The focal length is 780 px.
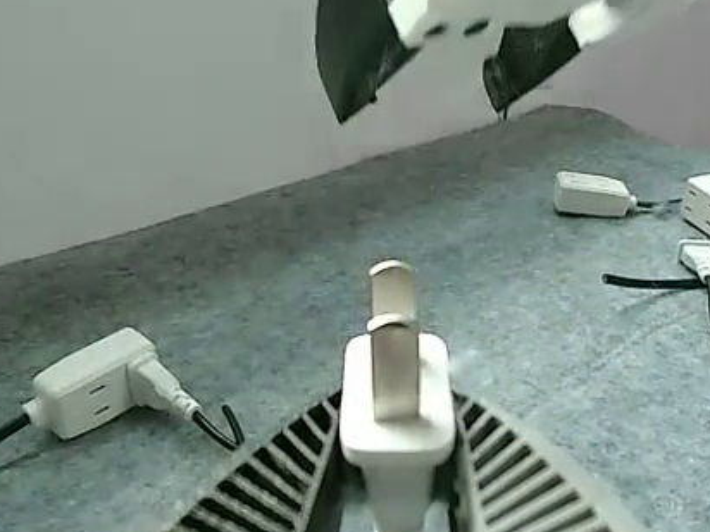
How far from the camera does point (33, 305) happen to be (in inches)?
17.32

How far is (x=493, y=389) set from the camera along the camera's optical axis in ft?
1.166

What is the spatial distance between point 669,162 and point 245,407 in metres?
0.425

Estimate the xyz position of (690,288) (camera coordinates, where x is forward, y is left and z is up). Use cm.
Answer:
(43.3, -19.1, -1.3)

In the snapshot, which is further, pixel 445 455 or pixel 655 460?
pixel 655 460

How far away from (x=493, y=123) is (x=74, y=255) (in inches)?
15.53

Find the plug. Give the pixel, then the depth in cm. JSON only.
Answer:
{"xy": [390, 376], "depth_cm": 11.2}

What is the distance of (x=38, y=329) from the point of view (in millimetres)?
418

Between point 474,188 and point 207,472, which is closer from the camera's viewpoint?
point 207,472

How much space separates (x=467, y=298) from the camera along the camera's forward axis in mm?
432

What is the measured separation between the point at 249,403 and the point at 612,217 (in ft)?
0.974

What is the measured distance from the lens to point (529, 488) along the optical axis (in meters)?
0.099

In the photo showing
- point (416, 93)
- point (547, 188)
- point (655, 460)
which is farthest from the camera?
point (416, 93)

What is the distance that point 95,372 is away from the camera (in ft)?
1.107

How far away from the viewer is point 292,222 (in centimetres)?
53.0

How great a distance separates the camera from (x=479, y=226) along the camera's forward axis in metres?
0.519

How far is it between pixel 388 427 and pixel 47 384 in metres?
0.254

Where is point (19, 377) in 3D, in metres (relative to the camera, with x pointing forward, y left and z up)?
(0.382, 0.157, -0.053)
